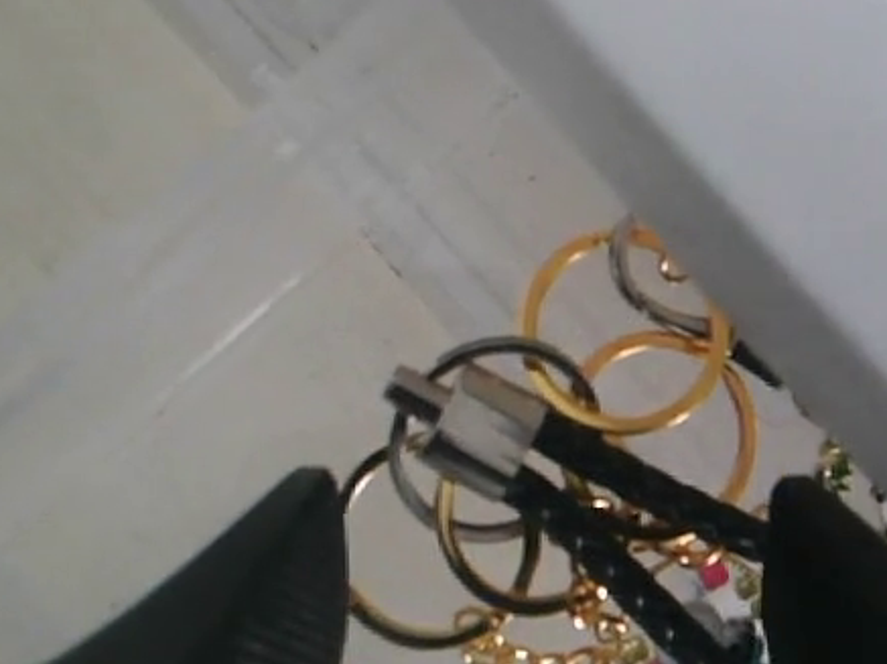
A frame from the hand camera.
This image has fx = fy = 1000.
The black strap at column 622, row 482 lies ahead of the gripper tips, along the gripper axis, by 0.5in.
